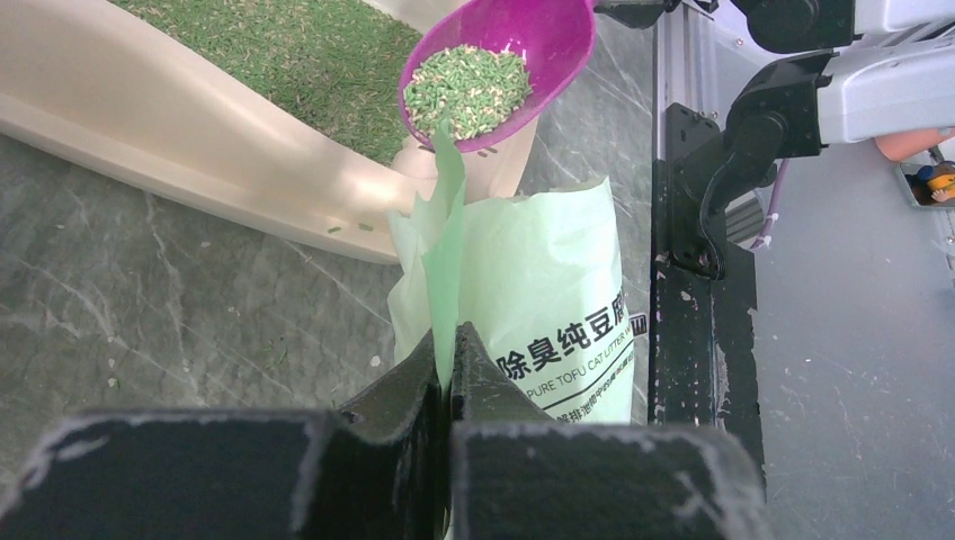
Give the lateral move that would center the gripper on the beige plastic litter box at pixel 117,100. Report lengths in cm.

15.1 cm to the left.

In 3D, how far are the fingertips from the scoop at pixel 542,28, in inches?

6.7 in.

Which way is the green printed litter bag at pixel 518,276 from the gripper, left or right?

Right.

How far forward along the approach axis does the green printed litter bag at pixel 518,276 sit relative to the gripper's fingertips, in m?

0.041 m.

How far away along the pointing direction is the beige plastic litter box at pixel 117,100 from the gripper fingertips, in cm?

10.8 cm.

